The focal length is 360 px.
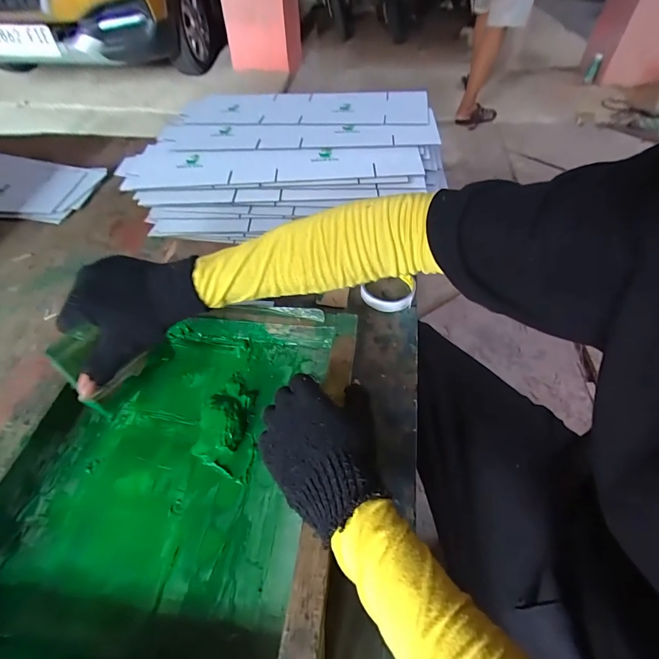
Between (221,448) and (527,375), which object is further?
(527,375)

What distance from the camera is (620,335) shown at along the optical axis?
23.9cm

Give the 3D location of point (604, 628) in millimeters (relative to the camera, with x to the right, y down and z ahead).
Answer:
(234, 255, 308)

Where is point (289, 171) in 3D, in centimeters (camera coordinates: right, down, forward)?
(-5.9, -23.7, 53.9)

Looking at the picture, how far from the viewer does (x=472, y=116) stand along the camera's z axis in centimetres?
224.3

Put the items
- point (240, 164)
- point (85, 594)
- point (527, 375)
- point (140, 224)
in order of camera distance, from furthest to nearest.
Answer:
point (527, 375)
point (140, 224)
point (240, 164)
point (85, 594)

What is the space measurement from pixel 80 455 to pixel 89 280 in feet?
0.666

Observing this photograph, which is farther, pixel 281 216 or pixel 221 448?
pixel 281 216

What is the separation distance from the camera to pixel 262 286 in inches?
14.26

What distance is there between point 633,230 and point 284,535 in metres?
0.364

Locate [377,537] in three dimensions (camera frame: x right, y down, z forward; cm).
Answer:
(3.5, 15.1, 26.2)

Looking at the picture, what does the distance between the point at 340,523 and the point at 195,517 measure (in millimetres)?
168

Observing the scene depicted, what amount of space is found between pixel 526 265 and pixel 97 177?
854 mm

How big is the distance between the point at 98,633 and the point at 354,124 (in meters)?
0.718

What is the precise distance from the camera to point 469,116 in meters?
2.252

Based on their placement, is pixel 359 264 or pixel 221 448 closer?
pixel 359 264

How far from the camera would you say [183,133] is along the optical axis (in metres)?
0.628

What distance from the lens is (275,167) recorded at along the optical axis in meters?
0.541

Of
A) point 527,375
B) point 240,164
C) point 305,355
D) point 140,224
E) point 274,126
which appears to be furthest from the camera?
point 527,375

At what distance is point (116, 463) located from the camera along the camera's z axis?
39.6cm

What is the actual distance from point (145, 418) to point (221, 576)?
200 mm

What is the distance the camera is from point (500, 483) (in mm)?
439

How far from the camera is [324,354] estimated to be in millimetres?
474
